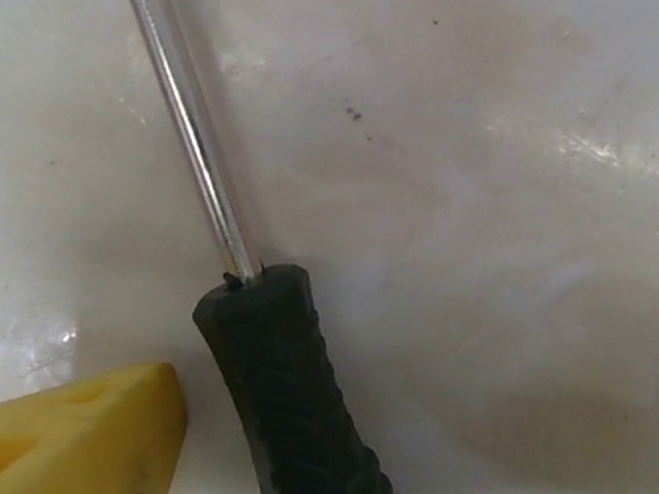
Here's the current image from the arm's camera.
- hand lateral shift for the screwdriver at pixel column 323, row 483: Left 0.6 inches.
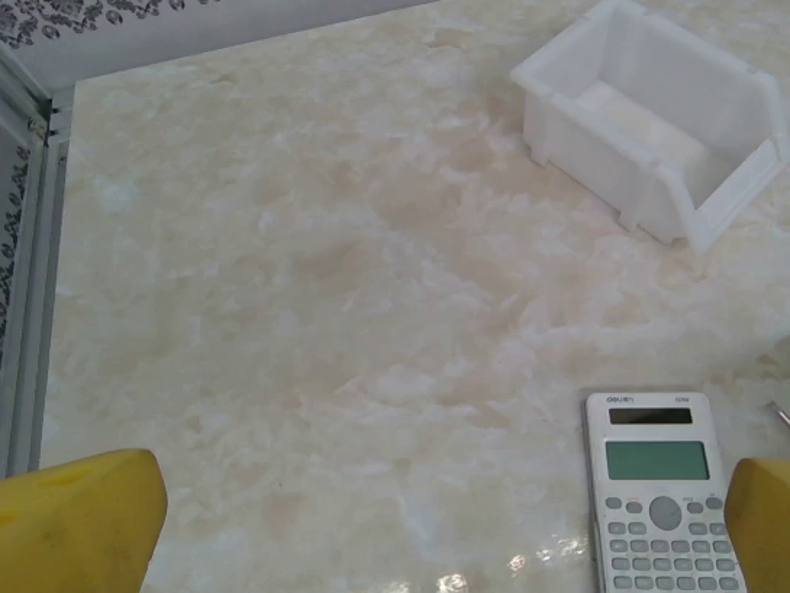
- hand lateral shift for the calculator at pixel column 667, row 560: Right 5.0 inches.
